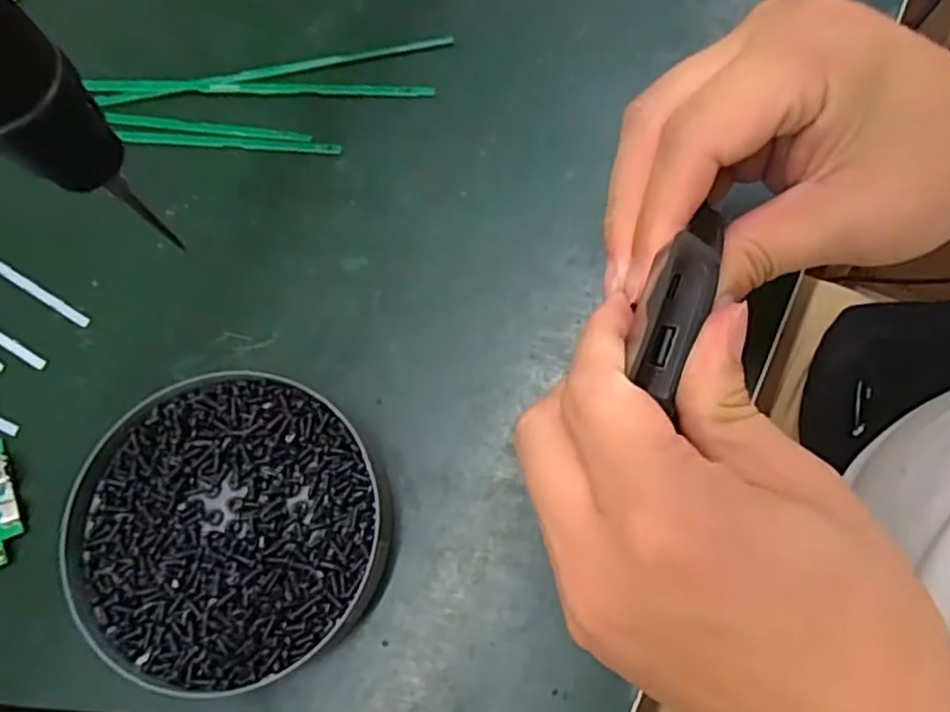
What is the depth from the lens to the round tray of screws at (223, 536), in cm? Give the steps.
Edge pixels: (59, 538), (388, 538)
Actual size across the view ≈ 12.3 cm
Apparent size = 388 - 59 = 329 px
Focal length ≈ 700 px
Depth = focal length · actual size / apparent size = 700 · 12.3 / 329 = 26.2 cm
